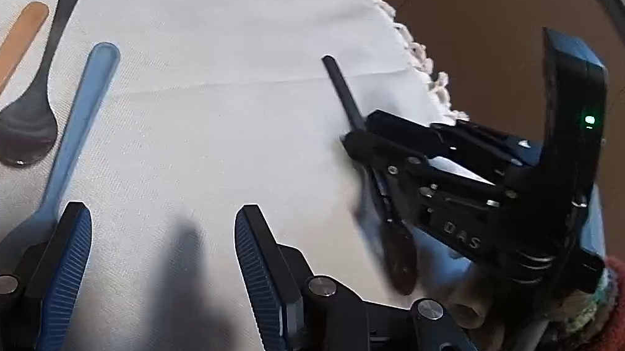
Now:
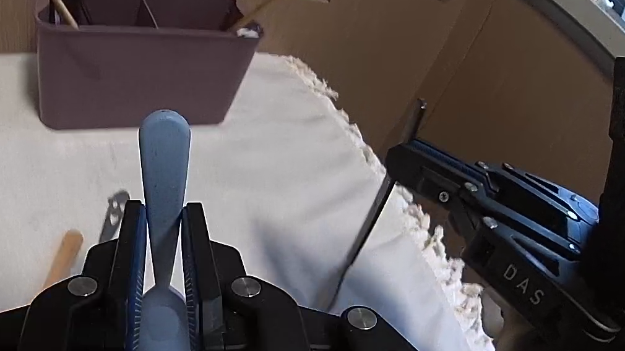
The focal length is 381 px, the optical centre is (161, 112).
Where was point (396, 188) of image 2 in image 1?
[397, 25]
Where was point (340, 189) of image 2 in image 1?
[339, 7]
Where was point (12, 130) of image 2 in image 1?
out of view
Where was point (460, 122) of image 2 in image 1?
[443, 5]
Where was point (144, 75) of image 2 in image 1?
out of view
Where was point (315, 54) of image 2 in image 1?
out of view
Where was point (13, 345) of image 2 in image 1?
on the gripper
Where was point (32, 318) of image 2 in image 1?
on the gripper
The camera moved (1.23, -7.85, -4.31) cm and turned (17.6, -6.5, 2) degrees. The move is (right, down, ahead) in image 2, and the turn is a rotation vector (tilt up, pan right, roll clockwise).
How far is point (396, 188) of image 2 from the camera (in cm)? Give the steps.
In image 1: (397, 25)
Lens distortion: too large to triangulate
Depth by eye ≈ 33.7 cm
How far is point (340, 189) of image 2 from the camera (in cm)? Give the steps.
In image 1: (339, 7)
Lens distortion: too large to triangulate
Depth by eye ≈ 32.9 cm
